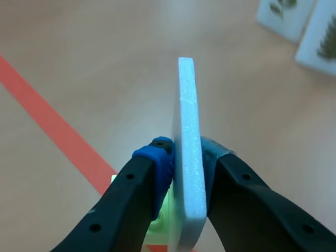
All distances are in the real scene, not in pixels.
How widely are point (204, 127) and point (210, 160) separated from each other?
0.12m

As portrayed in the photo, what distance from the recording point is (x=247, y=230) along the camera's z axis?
80 mm

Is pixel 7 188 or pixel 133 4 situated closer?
pixel 7 188

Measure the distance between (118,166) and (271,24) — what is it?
24.9 centimetres

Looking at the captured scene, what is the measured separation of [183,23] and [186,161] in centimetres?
28.5

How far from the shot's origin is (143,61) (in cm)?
28.3

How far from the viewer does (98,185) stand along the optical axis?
18.7 cm

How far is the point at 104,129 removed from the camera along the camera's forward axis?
0.22 metres

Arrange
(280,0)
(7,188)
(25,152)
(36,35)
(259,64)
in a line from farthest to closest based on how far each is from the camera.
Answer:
1. (36,35)
2. (280,0)
3. (259,64)
4. (25,152)
5. (7,188)

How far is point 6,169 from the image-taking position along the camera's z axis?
19.8cm

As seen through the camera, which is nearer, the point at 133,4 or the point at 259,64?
the point at 259,64

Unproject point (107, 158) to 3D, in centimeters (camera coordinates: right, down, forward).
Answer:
(-4.7, 2.6, 20.3)

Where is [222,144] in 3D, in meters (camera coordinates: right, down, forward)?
(0.043, 0.015, 0.210)

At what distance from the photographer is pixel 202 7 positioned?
35.8cm

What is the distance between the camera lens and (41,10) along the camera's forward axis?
365 mm

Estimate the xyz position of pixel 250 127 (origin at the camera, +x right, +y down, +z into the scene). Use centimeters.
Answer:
(6.8, 0.1, 22.0)

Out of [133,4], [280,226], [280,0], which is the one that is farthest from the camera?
[133,4]

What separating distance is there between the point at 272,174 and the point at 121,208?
149mm

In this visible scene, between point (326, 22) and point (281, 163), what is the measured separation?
0.14 metres

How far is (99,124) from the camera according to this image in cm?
22.6

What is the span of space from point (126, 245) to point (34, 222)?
0.13m

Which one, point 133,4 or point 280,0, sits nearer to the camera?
point 280,0

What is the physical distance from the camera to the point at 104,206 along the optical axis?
0.07 metres
